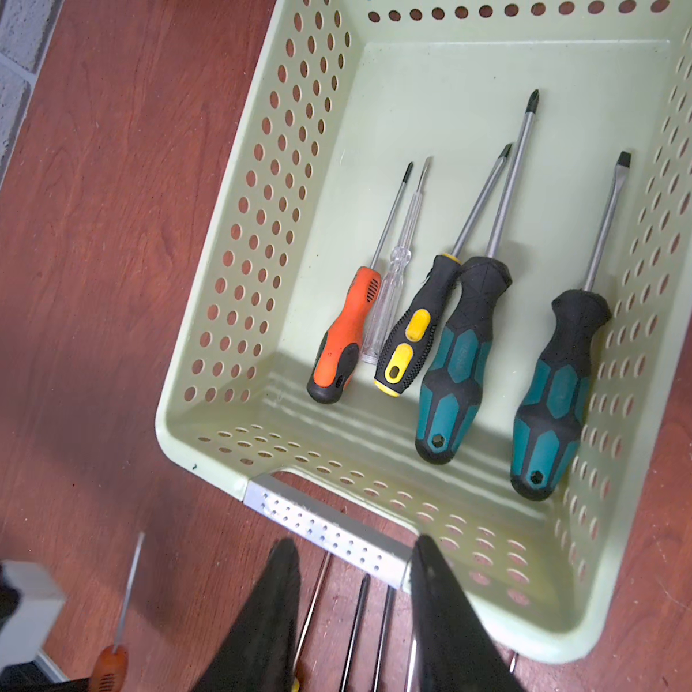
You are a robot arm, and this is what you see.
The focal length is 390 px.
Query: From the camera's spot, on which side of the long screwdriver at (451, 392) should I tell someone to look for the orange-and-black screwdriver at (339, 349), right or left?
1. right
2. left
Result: 2
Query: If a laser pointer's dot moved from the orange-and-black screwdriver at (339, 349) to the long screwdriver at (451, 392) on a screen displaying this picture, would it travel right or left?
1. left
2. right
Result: 2
